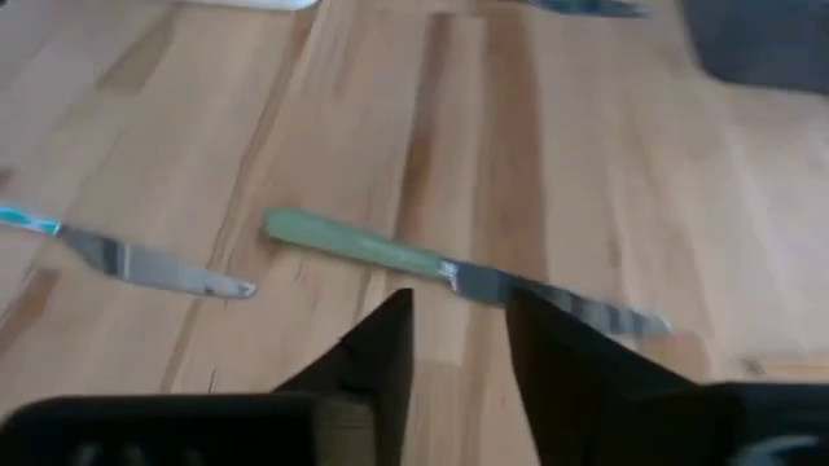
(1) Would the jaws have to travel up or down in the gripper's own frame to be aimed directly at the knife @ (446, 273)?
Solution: down
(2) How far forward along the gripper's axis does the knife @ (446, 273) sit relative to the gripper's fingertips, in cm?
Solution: approx. 10.7 cm
